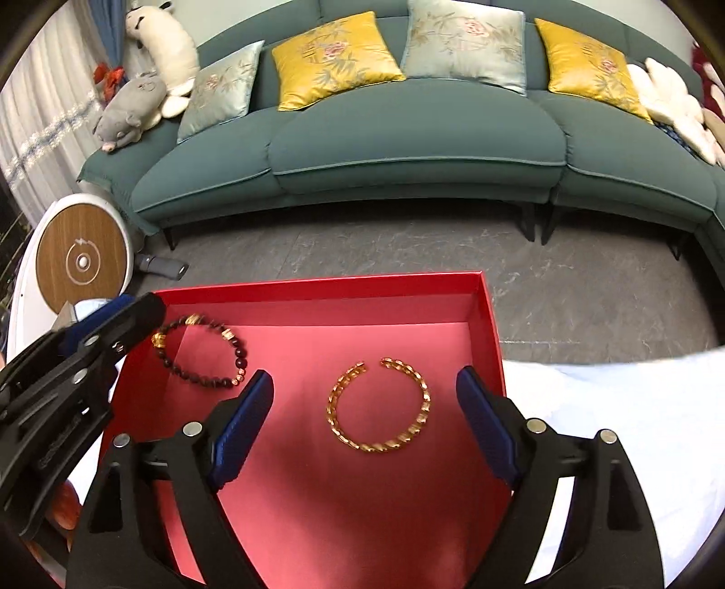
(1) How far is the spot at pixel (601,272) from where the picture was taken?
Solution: ~59.2cm
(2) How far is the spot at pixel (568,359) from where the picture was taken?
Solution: ~48.6cm
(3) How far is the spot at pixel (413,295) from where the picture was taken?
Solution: ~16.3cm
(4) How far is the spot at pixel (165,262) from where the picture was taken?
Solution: ~94.5cm
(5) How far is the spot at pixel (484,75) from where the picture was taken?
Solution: ~60.0cm
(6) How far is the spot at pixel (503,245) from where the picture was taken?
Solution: ~72.3cm
